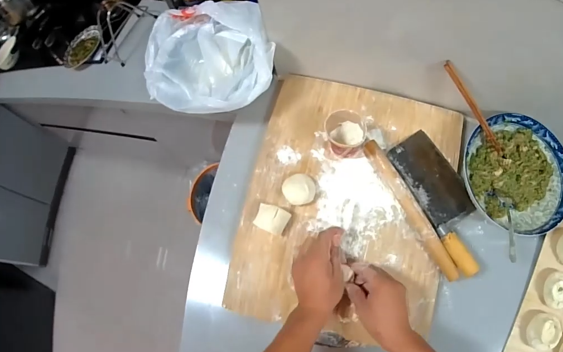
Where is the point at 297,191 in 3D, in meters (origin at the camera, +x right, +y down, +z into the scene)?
(0.026, 0.026, 0.570)

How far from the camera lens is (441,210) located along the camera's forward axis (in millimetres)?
540

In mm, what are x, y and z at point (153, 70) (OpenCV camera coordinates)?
(-281, -224, 667)

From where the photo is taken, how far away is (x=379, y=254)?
54.3 cm

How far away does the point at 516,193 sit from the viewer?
20.95 inches

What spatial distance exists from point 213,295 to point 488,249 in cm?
51.0

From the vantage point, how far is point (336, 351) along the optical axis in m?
0.529

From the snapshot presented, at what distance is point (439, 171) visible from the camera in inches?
22.15

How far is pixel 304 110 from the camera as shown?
64.4 centimetres

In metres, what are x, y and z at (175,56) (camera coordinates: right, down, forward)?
(-0.234, -0.248, 0.666)

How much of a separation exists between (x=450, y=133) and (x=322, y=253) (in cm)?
33.3

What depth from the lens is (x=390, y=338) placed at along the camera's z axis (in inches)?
16.21

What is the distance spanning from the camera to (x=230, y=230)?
0.620m

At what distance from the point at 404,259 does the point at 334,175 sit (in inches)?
7.42

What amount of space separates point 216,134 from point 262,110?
588mm

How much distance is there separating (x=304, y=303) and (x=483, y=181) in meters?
0.381

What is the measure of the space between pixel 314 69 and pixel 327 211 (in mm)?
280

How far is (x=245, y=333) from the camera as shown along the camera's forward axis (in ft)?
1.892
